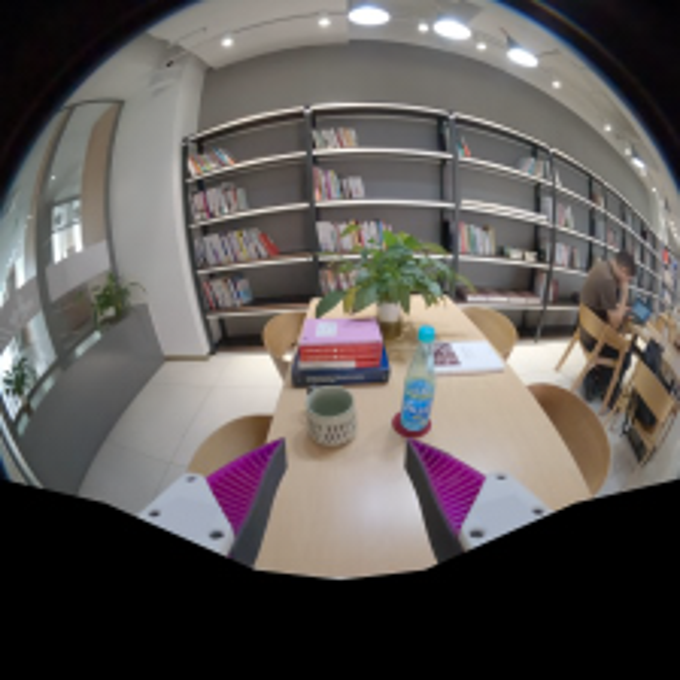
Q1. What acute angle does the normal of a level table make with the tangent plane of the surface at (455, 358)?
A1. About 89°

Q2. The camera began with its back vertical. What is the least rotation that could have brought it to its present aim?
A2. About 28°

